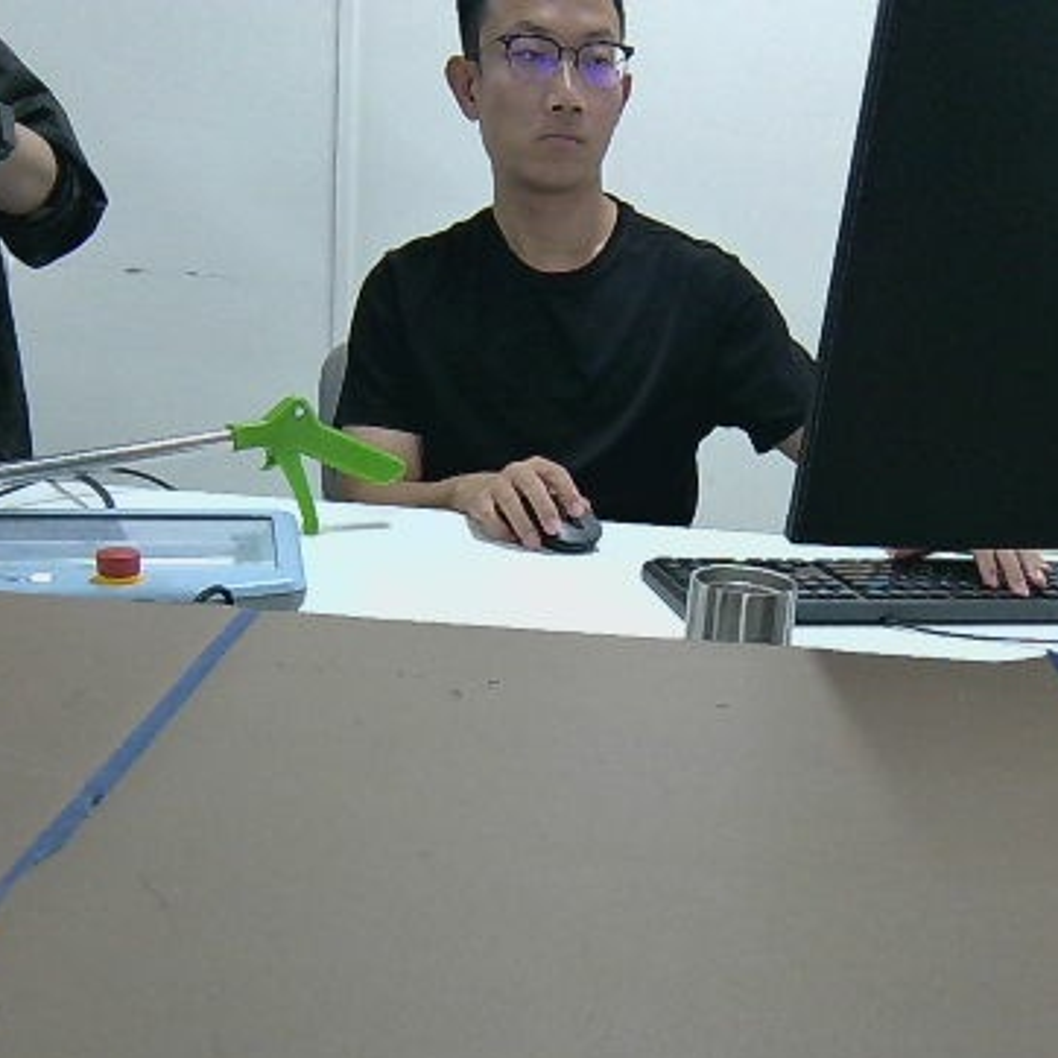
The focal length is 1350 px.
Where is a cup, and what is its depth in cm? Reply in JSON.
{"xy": [735, 600], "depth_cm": 70.6}
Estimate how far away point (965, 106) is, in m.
0.659
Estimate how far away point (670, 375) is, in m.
1.425
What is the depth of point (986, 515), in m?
0.762
